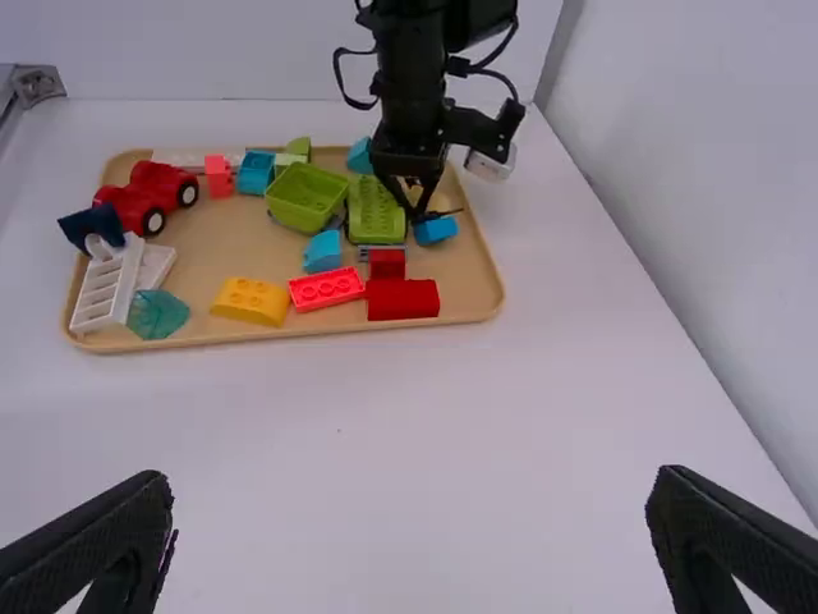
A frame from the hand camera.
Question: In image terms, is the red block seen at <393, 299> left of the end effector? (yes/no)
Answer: yes

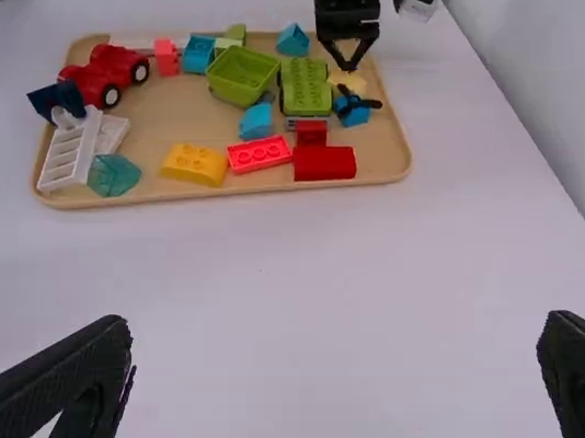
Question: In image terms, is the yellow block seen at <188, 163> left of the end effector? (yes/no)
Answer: yes

